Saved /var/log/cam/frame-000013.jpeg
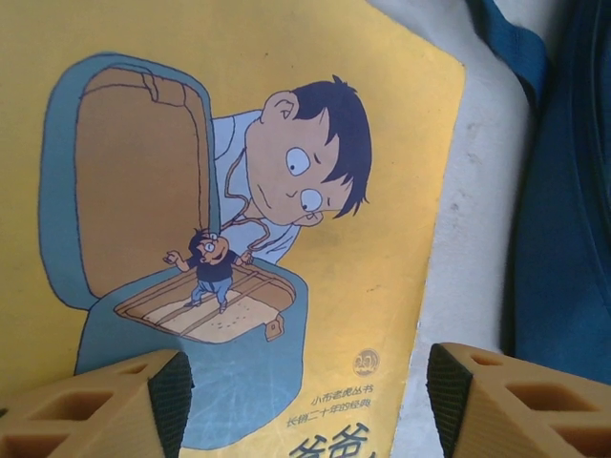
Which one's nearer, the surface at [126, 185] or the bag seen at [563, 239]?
surface at [126, 185]
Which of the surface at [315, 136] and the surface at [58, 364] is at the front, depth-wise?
surface at [58, 364]
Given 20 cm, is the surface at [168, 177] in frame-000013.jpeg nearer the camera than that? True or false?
True.
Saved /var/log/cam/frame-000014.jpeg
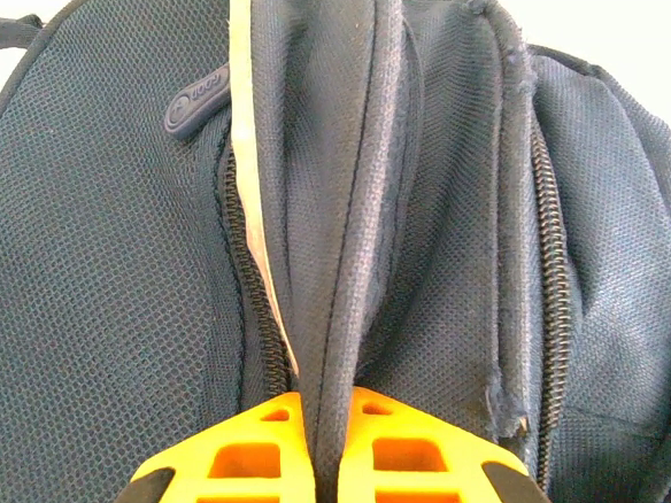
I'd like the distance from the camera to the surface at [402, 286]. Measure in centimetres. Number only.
10.0
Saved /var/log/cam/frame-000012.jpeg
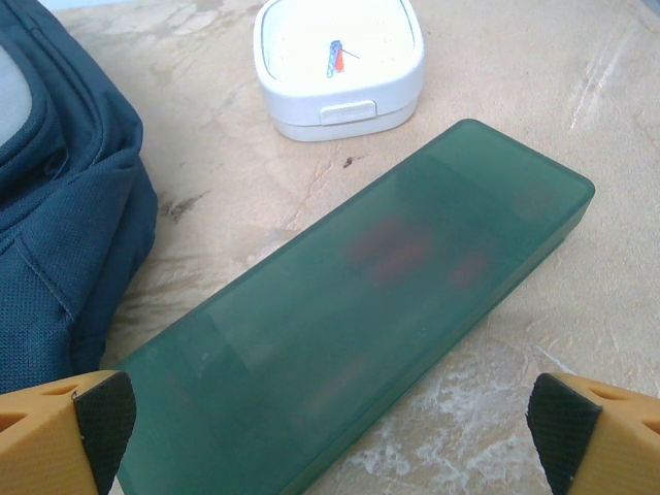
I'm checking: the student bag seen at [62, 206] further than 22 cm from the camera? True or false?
False.
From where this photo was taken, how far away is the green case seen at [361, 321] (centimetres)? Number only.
13.8
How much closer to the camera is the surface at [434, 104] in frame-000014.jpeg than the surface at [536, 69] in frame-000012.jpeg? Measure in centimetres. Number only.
15.0
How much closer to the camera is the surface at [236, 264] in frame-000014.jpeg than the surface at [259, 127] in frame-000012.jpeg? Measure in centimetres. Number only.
14.0
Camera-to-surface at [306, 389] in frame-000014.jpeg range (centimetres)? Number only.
7.3
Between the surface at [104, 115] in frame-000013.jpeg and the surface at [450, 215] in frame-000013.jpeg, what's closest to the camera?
surface at [104, 115] in frame-000013.jpeg
